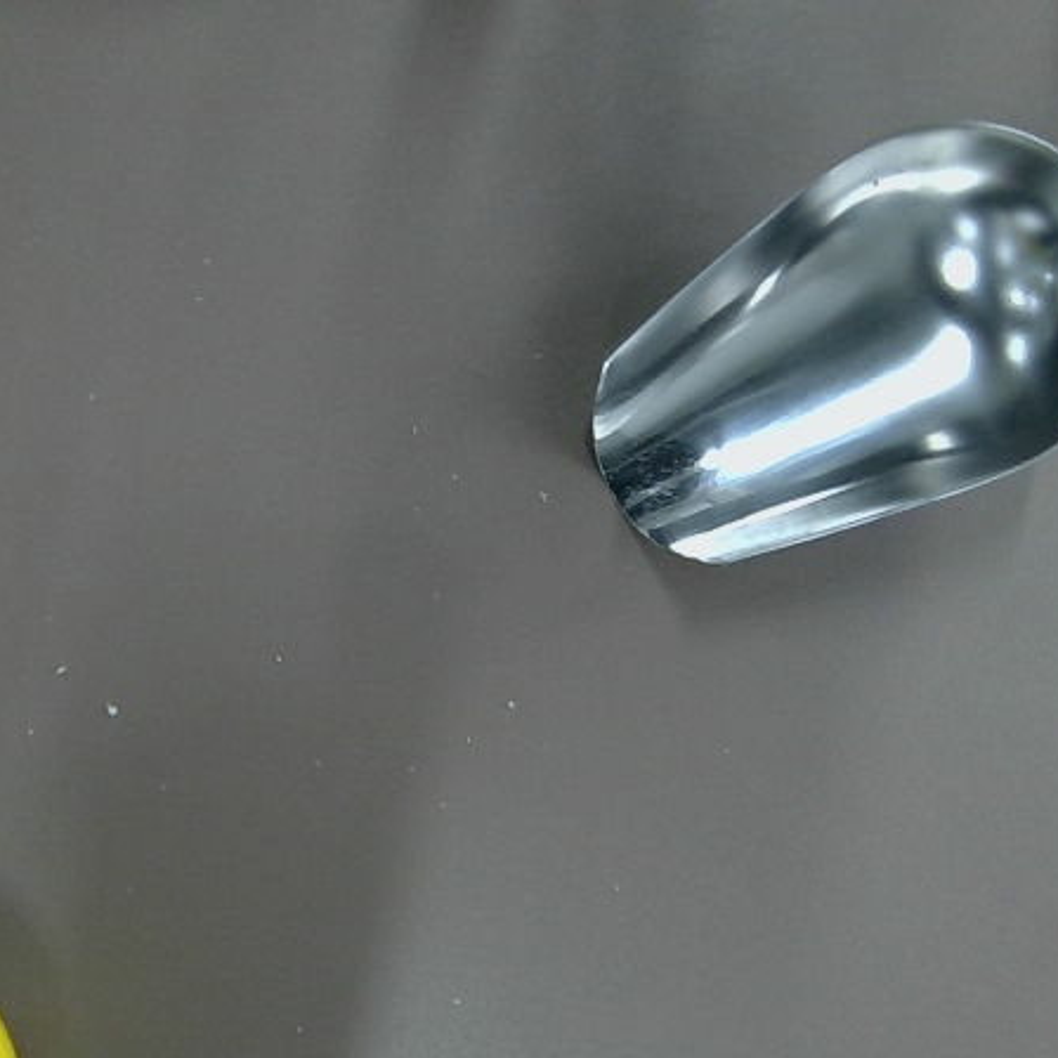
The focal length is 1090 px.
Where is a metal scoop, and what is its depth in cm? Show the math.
Location: (924, 319)
Opposite edges: (873, 148), (984, 479)
Size in pixels = √((984 - 873)² + (479 - 148)²) = 349 px
True size ≈ 10.1 cm
Distance from the camera = focal length × true size / size in pixels = 1090 × 10.1 / 349 = 31.5 cm
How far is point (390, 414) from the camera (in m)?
0.331
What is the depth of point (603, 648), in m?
0.327
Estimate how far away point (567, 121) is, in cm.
33.8
